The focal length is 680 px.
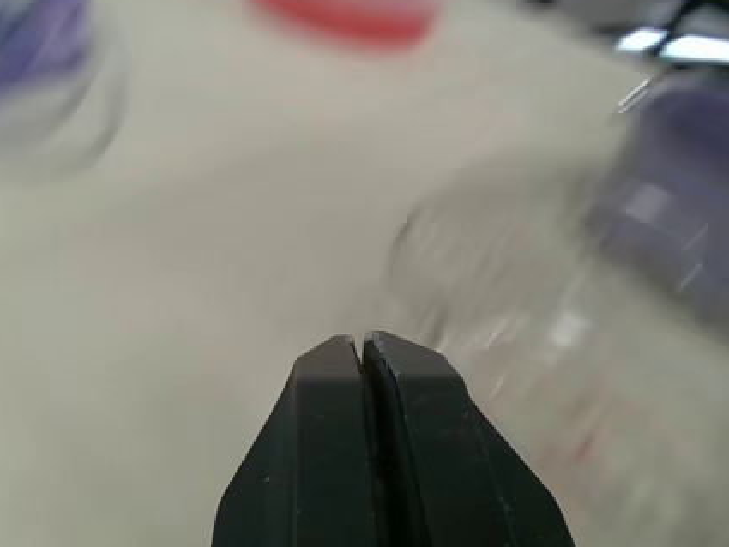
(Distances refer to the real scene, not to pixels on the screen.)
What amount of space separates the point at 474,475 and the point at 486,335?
240mm

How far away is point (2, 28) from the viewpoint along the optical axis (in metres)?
0.325

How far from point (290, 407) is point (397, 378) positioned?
0.012 metres

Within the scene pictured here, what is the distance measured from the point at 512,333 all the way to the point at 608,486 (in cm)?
7.8

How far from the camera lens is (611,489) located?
25.4cm

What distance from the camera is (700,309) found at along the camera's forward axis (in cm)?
36.9

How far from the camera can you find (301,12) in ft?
1.737

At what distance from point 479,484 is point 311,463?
0.016 m

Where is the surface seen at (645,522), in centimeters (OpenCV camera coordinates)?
(10.0, 8.9, 24.7)

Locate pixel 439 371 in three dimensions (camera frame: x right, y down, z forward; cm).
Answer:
(0.9, 1.1, 7.9)

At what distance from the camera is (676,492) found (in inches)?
10.35

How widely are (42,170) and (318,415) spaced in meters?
0.283

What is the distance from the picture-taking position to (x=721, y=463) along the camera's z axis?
0.282 m

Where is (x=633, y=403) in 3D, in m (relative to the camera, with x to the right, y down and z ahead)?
(0.114, 0.056, 0.295)

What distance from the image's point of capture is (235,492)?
0.066m

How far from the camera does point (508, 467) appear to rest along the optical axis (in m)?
0.067

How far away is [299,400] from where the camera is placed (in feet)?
0.236
